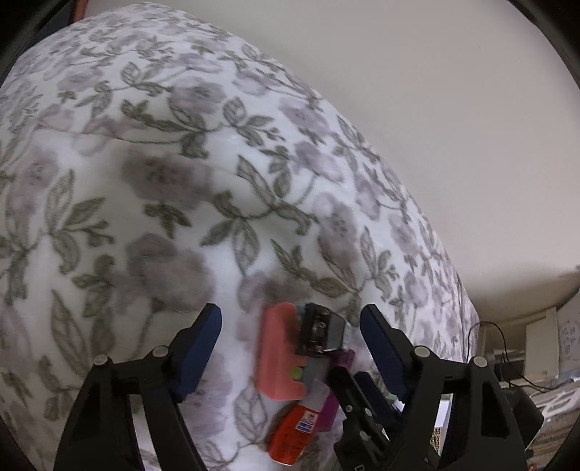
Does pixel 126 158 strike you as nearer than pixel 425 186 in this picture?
Yes

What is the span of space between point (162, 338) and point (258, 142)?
18.9cm

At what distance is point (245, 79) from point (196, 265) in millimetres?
246

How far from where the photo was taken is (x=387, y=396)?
184mm

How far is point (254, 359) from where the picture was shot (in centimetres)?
14.3

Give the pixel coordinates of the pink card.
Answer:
(277, 358)

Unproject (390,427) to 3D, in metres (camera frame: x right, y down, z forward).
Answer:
(0.075, 0.133, 0.112)

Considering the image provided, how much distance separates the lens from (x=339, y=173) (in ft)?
0.816

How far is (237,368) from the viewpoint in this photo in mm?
135

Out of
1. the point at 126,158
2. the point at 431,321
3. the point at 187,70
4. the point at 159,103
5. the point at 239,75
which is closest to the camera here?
the point at 126,158

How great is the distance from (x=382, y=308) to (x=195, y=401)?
0.201m

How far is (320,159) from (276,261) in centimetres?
13.8

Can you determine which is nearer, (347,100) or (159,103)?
(159,103)

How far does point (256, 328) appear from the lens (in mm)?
151

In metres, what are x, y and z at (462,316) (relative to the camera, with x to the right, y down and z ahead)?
(0.377, 0.147, 0.358)

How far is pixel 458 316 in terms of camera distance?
1.135 ft

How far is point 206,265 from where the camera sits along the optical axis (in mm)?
146

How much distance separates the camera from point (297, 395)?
13.0 cm

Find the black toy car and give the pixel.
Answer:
(321, 332)
